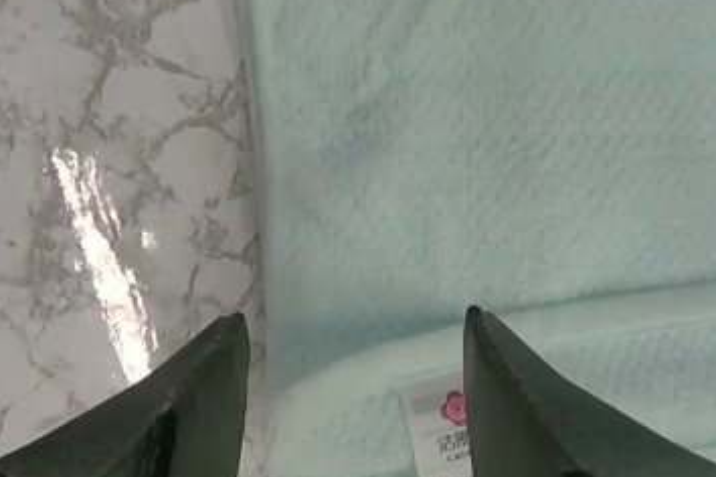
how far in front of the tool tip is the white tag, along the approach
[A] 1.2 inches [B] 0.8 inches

[B] 0.8 inches

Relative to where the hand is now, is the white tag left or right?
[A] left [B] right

[B] right

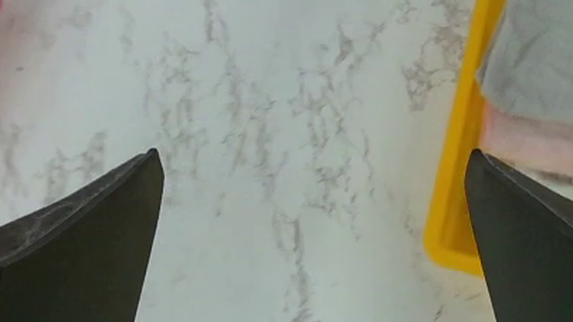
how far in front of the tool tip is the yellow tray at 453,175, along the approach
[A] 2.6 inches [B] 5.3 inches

[B] 5.3 inches

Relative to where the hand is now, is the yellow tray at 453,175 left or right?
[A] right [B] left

[A] right

